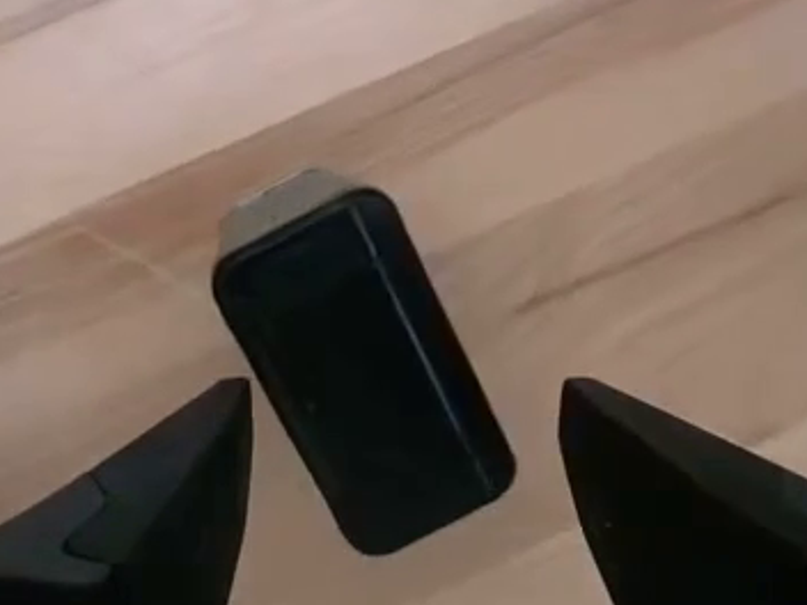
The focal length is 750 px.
### Sideways distance, fingertips to the black pepper tin seen at (361, 372)? Reply in plain English.
The left/right displacement of the black pepper tin seen at (361, 372) relative to the tool tip is 0.5 cm to the left.

### Tell me how far into the scene the black pepper tin seen at (361, 372) sits, measured from the camera. Reply in plain English.
Relative to the camera, the black pepper tin seen at (361, 372) sits at a depth of 11.7 cm.

